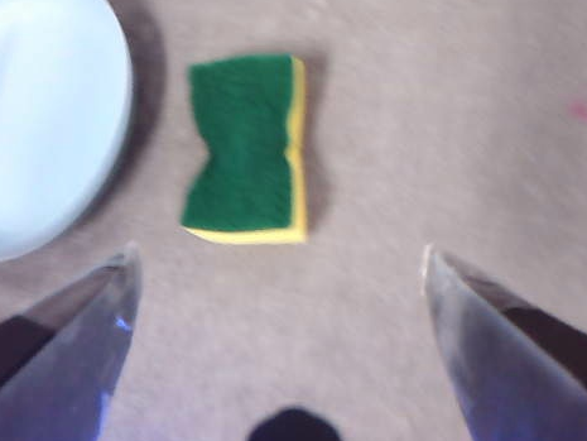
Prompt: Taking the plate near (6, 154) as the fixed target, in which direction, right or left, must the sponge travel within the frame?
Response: left

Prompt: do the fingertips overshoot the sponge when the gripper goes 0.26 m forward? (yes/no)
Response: yes

